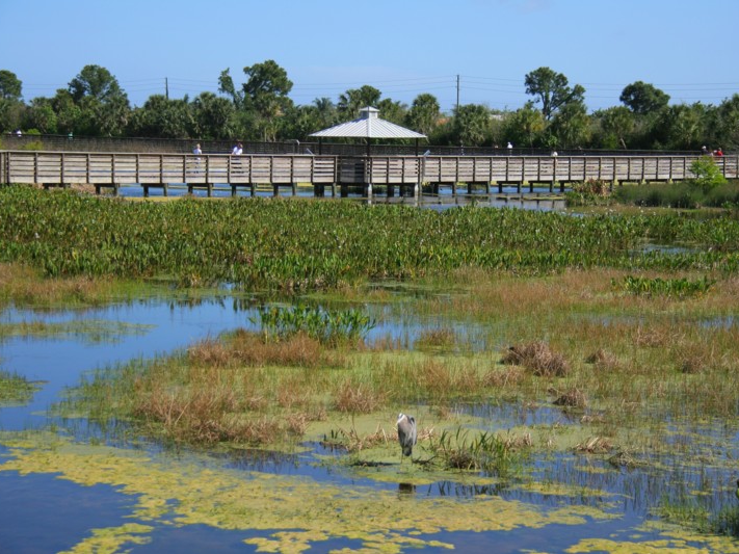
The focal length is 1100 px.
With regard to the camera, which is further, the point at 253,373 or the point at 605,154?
the point at 605,154

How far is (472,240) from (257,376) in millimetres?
16638

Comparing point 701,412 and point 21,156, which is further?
point 21,156

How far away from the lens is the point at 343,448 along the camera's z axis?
10632 mm

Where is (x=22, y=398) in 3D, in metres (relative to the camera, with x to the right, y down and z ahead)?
(-3.92, 1.37, 12.39)

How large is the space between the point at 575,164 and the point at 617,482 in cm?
5550

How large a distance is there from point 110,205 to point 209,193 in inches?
516

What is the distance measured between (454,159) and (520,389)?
150 ft

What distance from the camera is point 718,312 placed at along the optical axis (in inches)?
735

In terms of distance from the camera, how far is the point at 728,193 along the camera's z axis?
1872 inches

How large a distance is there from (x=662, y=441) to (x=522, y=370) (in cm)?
308

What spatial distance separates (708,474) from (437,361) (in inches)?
201

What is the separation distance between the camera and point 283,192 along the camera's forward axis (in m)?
62.8

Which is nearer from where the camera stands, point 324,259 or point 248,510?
point 248,510

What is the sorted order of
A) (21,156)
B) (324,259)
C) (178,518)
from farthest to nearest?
(21,156), (324,259), (178,518)

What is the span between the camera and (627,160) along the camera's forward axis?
64.5 meters

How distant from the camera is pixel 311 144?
2795 inches

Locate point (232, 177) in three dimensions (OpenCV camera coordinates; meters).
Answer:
(-6.32, -4.60, 50.64)

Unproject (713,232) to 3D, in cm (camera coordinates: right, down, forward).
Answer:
(982, -128, 3138)

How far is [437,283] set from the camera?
22363mm

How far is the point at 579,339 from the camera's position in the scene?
52.2ft

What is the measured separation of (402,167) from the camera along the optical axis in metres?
55.1

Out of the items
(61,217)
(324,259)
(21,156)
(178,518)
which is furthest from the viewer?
(21,156)
